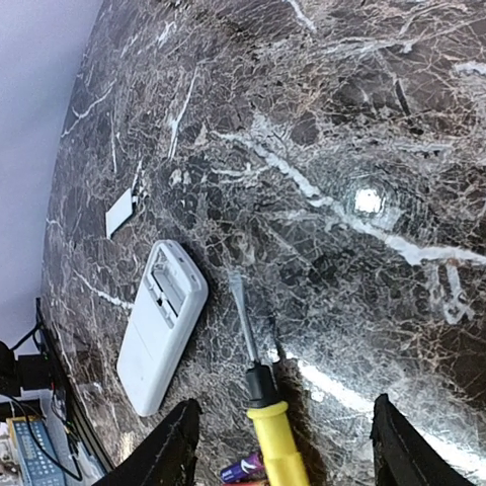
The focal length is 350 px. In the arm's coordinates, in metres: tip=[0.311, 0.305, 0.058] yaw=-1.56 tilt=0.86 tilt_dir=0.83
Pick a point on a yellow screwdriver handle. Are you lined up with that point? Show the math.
Yellow screwdriver handle: pixel (284, 460)
Where the gripper would land if it went straight down: (362, 380)
Offset right in the image: about -0.032 m
Offset up in the image: about -0.043 m
Image right, in the arm's axes = (cos(yaw), sin(yaw)) = (cos(-1.56), sin(-1.56)) = (0.011, -1.000)
Image up, in the arm's axes = (-sin(yaw), cos(yaw)) = (1.000, 0.011)
Move = offset right * image right + offset up * image up = -0.032 * (0.011, -1.000) + (-0.043) * (1.000, 0.011) = (-0.043, 0.032) m
New position = tip + move = (0.311, 0.305) + (-0.043, 0.032) = (0.268, 0.337) m
Distance to move = sqrt((-0.043)^2 + 0.032^2) = 0.054 m
Lined up (within 0.02 m)? 0.054 >= 0.02, so no
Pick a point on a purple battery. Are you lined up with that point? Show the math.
Purple battery: pixel (245, 468)
Where the gripper would land if it went straight down: (362, 380)
Offset right in the image: about -0.062 m
Offset up in the image: about -0.060 m
Image right, in the arm's axes = (cos(yaw), sin(yaw)) = (cos(-1.56), sin(-1.56)) = (0.011, -1.000)
Image up, in the arm's axes = (-sin(yaw), cos(yaw)) = (1.000, 0.011)
Move = offset right * image right + offset up * image up = -0.062 * (0.011, -1.000) + (-0.060) * (1.000, 0.011) = (-0.061, 0.061) m
New position = tip + move = (0.311, 0.305) + (-0.061, 0.061) = (0.250, 0.366) m
Distance to move = sqrt((-0.061)^2 + 0.061^2) = 0.086 m
Lined up (within 0.02 m)? 0.086 >= 0.02, so no
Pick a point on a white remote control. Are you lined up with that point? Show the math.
White remote control: pixel (173, 289)
Where the gripper would land if it went straight down: (362, 380)
Offset right in the image: about -0.114 m
Offset up in the image: about 0.035 m
Image right, in the arm's axes = (cos(yaw), sin(yaw)) = (cos(-1.56), sin(-1.56)) = (0.011, -1.000)
Image up, in the arm's axes = (-sin(yaw), cos(yaw)) = (1.000, 0.011)
Move = offset right * image right + offset up * image up = -0.114 * (0.011, -1.000) + 0.035 * (1.000, 0.011) = (0.034, 0.114) m
New position = tip + move = (0.311, 0.305) + (0.034, 0.114) = (0.345, 0.419) m
Distance to move = sqrt(0.034^2 + 0.114^2) = 0.119 m
Lined up (within 0.02 m)? 0.119 >= 0.02, so no
